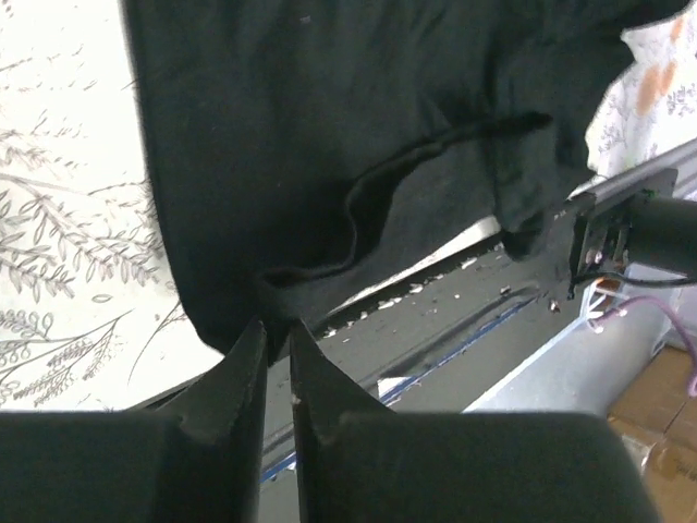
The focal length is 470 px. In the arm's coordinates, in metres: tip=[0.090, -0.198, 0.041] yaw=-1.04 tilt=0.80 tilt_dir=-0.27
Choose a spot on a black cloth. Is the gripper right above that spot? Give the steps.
Black cloth: at (363, 122)
Going straight down, the gripper lands at: (224, 290)
Error right in the picture ≈ 0.068 m
Error up in the picture ≈ 0.058 m
Picture right, in the arm's axes = (cos(yaw), sin(yaw)) = (cos(-1.04), sin(-1.04)) = (0.506, -0.862)
Picture up, in the arm's axes = (-sin(yaw), cos(yaw)) = (0.862, 0.506)
Move = error right × picture right + error up × picture up = 0.068 × (0.506, -0.862) + 0.058 × (0.862, 0.506) = (0.084, -0.029) m
Target = tip + move = (0.090, -0.198) + (0.084, -0.029) = (0.174, -0.227) m
Distance to move = √(0.084² + (-0.029)²) = 0.089 m
Lined up (within 0.02 m)? 0.089 ≥ 0.02, so no
